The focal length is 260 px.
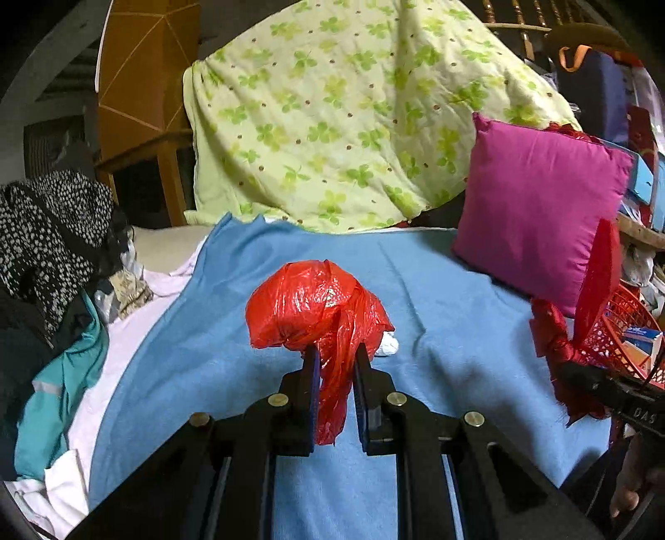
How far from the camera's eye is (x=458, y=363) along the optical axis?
0.321 m

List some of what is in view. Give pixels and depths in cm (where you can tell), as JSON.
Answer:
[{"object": "white scrap", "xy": [385, 344]}, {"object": "green clover-print quilt", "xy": [345, 112], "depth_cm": 83.2}, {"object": "brown cabinet", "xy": [137, 83]}, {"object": "magenta pillow", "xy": [540, 200], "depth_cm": 33.2}, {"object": "blue blanket", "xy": [233, 332], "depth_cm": 41.6}, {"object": "red plastic bag", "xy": [316, 308], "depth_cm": 11.2}]

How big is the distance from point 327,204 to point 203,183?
550mm

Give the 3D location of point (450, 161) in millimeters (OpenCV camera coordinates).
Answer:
(380, -398, 690)

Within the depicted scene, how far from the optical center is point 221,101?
753 millimetres

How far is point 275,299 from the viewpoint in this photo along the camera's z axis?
113 mm

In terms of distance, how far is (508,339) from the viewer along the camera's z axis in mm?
352

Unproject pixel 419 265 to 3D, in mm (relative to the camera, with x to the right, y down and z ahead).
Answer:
(204, -47, 573)

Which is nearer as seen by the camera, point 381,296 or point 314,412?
point 314,412

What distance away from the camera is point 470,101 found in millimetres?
524

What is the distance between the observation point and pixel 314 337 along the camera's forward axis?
111 mm

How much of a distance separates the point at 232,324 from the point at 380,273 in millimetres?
319

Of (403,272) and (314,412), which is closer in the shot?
(314,412)

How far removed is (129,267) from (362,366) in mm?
782

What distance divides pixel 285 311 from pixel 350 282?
3.5 centimetres

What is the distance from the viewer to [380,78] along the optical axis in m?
0.755

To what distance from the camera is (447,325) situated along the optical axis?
384 mm

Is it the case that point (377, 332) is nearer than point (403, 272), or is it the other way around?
point (377, 332)
